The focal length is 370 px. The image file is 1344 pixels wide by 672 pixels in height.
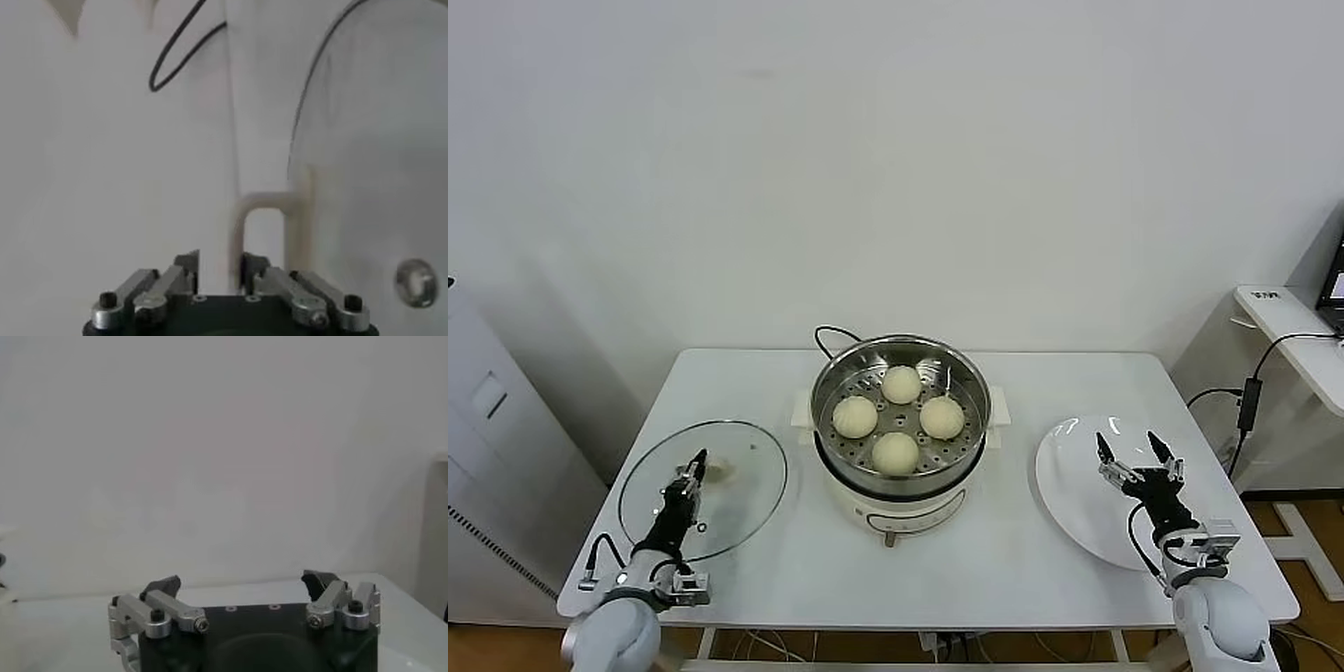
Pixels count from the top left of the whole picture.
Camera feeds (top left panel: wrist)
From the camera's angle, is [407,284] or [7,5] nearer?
[407,284]

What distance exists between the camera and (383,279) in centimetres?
22.0

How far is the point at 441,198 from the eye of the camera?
0.177 meters

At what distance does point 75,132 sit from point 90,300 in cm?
24.2

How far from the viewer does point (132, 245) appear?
533 mm

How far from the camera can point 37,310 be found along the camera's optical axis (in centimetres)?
50.8

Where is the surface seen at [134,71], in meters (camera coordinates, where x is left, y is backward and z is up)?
(0.131, -0.534, 0.138)

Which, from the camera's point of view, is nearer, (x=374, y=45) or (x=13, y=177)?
(x=374, y=45)

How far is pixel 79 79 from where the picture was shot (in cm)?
52.4

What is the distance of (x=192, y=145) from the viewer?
54.9cm

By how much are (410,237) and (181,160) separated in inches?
15.19

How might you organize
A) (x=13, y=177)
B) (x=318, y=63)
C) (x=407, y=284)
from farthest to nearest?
(x=13, y=177) → (x=318, y=63) → (x=407, y=284)

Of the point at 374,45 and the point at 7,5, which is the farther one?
the point at 7,5

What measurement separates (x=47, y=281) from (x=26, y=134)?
213 mm

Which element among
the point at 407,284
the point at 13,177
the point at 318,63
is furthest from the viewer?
the point at 13,177

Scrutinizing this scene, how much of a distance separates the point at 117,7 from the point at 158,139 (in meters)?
0.200

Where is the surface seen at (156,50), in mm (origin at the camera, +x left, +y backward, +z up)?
(99, -542, 171)

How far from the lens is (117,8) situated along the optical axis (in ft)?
1.749

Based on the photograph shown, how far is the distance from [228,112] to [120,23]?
0.661 feet

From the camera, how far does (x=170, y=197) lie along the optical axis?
0.543m

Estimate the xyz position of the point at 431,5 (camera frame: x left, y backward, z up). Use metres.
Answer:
(-0.093, -0.176, 0.073)

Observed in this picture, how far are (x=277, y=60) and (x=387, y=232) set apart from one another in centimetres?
20.3

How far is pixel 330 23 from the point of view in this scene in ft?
0.856
